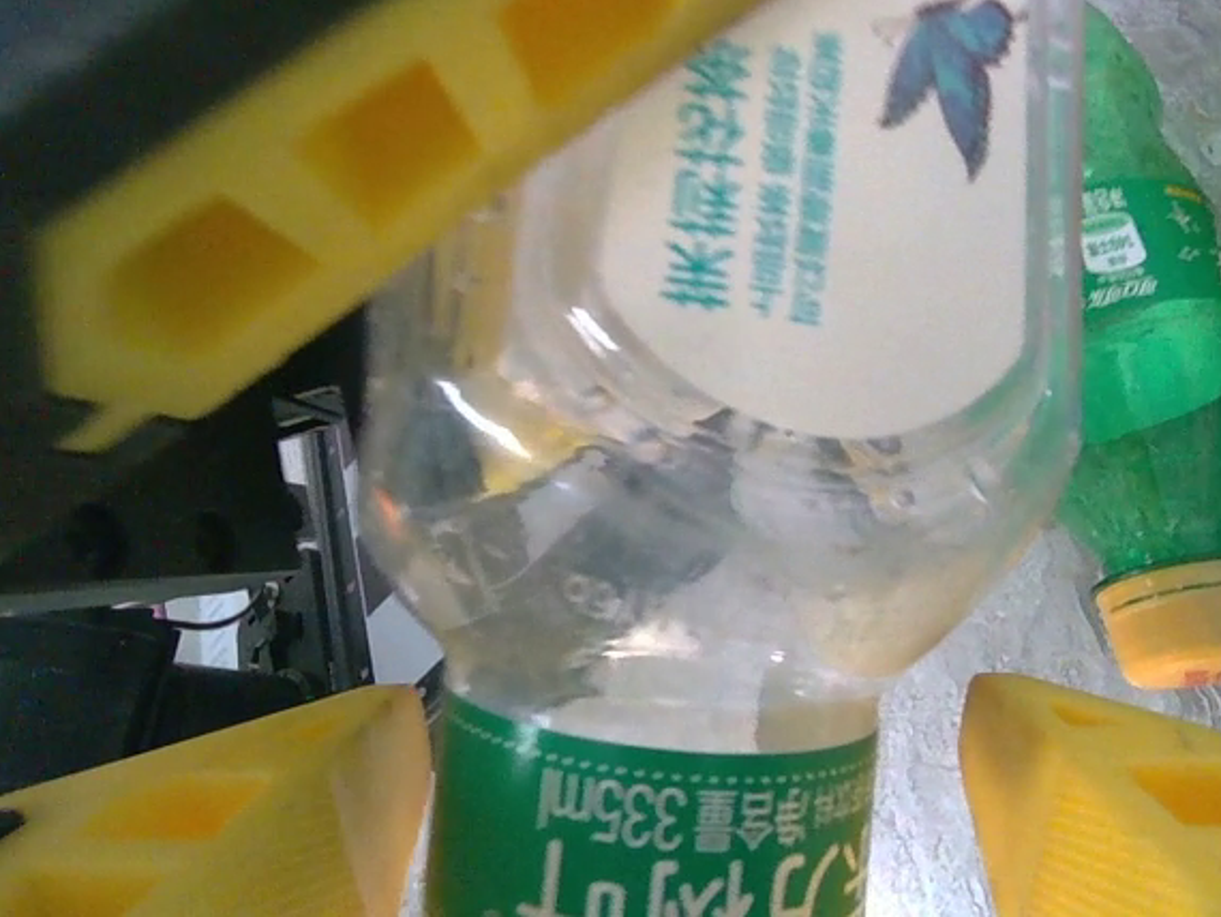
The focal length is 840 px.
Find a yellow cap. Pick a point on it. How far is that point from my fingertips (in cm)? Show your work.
Where the fingertips would meet: pixel (695, 720), depth ≈ 9.3 cm
Yellow cap: pixel (1189, 626), depth ≈ 14.4 cm
Forward = object depth − fingertip depth = 14.4 − 9.3 = 5.1 cm
Right of the fingertips ≈ 8.7 cm
Down from the fingertips ≈ 0.3 cm
Distance = √(forward² + right² + down²) = √(5.1² + 8.7² + 0.3²) = 10.1 cm
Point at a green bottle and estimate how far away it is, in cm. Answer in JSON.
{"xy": [1181, 348], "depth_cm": 15.1}
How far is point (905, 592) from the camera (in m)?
0.064
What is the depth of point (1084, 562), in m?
0.200
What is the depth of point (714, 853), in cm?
6.3
